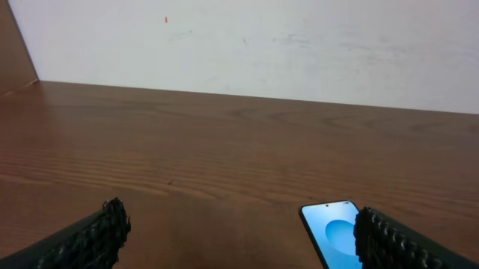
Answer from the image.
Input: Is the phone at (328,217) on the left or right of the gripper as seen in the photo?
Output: Right
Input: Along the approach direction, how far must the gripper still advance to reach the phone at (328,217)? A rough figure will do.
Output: 15 cm
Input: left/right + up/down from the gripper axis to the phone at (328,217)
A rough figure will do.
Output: Right by 11 cm, down by 15 cm
